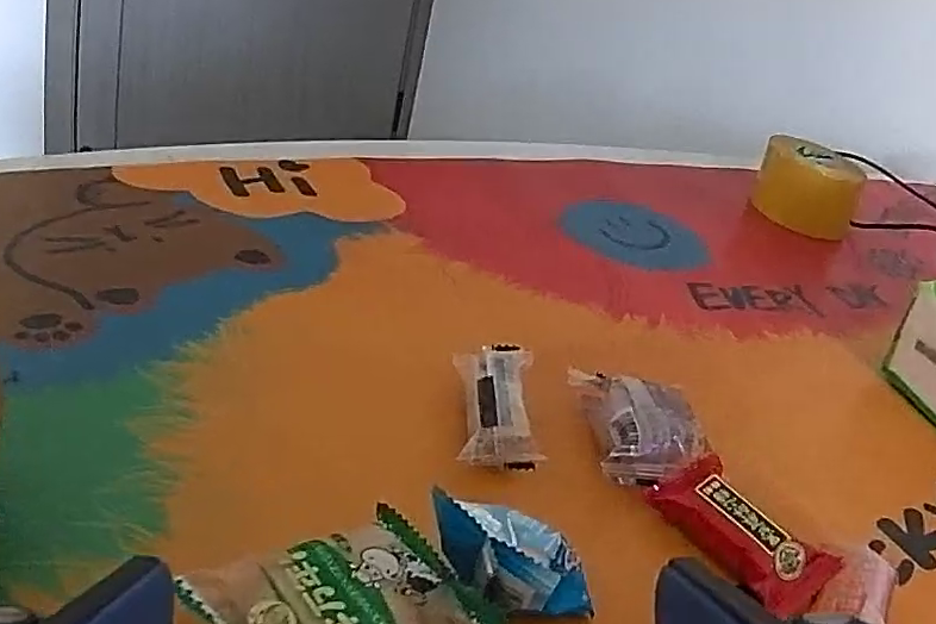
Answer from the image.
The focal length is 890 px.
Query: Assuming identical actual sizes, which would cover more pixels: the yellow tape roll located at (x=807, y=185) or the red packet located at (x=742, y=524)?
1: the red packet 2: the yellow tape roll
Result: 1: the red packet
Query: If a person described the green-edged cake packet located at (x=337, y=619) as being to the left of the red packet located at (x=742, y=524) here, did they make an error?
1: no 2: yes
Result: 1: no
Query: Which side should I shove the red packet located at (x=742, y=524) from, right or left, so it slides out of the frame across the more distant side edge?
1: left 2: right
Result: 2: right
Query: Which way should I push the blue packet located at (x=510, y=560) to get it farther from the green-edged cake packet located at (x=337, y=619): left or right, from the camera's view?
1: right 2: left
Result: 1: right
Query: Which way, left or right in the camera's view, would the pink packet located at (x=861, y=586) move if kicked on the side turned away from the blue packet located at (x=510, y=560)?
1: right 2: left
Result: 2: left
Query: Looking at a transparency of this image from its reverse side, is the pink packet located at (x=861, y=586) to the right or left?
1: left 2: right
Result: 1: left
